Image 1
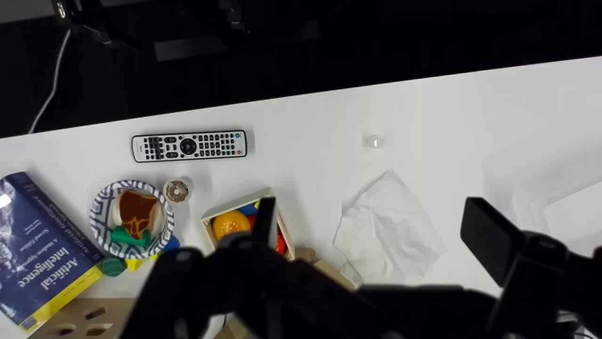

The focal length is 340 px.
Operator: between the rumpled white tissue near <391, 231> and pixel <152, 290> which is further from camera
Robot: rumpled white tissue near <391, 231>
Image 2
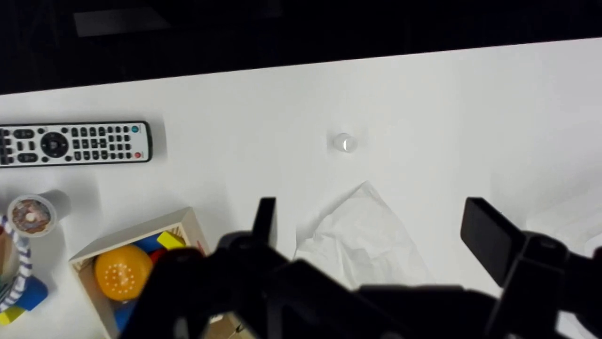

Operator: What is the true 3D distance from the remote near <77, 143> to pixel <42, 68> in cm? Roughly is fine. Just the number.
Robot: 86
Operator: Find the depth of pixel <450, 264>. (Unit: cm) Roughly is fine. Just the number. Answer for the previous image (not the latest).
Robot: 73
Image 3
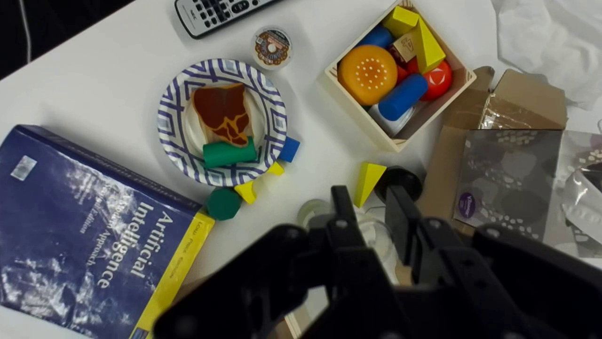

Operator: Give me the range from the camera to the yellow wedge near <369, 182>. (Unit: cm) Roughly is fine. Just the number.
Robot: 45
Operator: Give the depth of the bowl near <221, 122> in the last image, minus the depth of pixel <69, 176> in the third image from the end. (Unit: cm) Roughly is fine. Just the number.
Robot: -24
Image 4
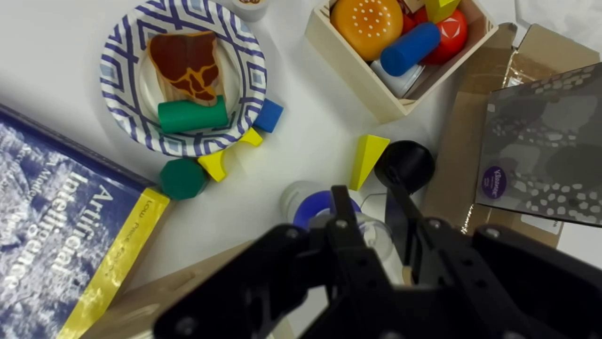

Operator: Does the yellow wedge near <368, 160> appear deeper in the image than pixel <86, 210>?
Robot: Yes
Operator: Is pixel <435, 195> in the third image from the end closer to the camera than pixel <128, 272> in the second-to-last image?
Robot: No
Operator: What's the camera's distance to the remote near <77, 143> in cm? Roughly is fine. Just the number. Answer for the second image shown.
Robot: 41
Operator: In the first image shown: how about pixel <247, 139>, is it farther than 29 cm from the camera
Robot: Yes
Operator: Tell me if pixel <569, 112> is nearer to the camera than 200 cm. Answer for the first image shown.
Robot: Yes
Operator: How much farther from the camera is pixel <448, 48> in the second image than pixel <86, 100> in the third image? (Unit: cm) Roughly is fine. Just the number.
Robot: 74
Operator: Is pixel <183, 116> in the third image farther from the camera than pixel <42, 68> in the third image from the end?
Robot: No
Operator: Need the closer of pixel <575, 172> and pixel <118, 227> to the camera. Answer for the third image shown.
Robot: pixel <575, 172>
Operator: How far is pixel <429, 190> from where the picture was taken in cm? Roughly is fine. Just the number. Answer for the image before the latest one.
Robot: 46
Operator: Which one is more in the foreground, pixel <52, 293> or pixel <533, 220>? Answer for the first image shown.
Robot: pixel <52, 293>
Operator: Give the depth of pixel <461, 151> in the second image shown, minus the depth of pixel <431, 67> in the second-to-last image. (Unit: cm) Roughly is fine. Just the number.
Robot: 9
